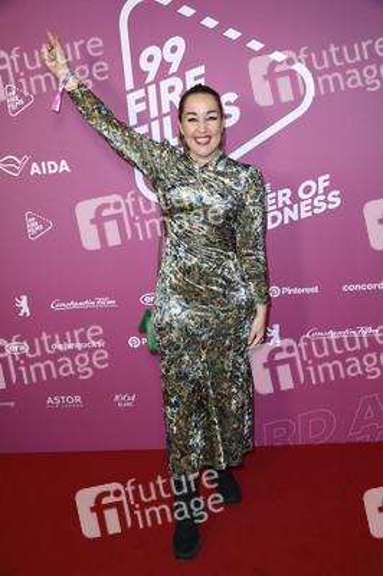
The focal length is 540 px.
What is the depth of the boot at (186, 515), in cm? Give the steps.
Edges: (186, 479), (186, 561)
Physical size: about 30.8 cm
Apparent size = 561 - 479 = 82 px
Depth = focal length * physical size / apparent size = 540 * 30.8 / 82 = 202.8 cm
